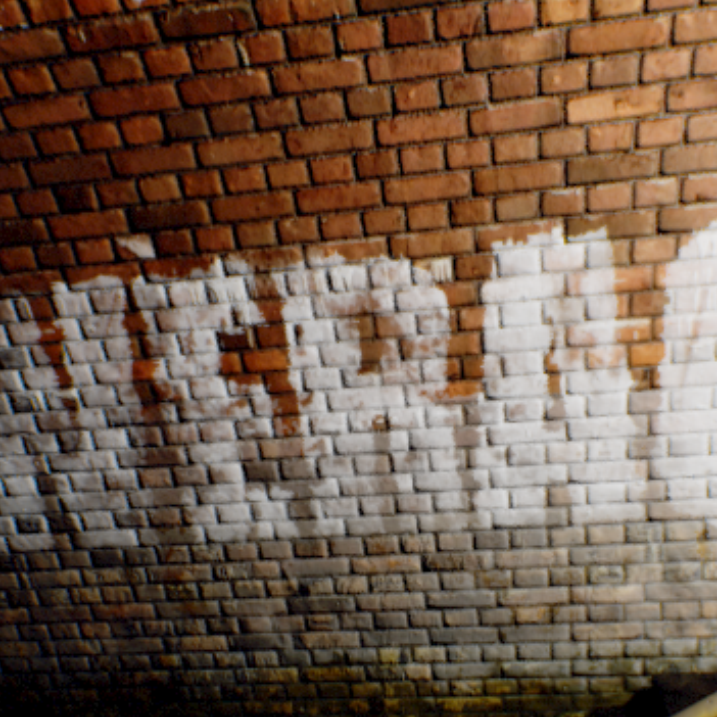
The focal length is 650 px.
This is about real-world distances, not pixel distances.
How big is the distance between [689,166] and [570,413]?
0.93 metres

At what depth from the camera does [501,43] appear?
217 cm

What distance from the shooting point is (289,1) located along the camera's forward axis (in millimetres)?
2192

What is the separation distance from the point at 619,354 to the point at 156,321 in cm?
178

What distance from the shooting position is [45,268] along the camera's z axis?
106 inches

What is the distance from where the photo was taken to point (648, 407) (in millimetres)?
2423

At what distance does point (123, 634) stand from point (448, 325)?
2093 millimetres

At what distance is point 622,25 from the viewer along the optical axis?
2101 mm

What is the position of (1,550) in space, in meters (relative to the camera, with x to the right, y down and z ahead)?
(-1.62, 0.90, 3.03)

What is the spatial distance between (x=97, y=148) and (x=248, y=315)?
2.44ft

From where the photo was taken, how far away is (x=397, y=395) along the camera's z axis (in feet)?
8.46

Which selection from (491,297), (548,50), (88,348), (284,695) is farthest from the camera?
(284,695)

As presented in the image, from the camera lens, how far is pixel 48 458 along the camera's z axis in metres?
2.89

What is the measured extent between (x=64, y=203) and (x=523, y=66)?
1672mm

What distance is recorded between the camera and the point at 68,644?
3.07 metres

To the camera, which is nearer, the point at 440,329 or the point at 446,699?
the point at 440,329

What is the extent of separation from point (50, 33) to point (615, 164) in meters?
1.86

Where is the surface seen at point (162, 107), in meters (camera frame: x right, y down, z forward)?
(-0.64, -0.81, 2.40)

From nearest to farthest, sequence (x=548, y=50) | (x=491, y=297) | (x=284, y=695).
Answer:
(x=548, y=50)
(x=491, y=297)
(x=284, y=695)

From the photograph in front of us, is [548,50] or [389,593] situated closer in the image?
[548,50]

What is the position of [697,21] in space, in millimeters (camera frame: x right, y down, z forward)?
(1025, -988, 2067)

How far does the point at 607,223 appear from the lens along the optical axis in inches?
90.9

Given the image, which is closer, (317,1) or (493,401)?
(317,1)
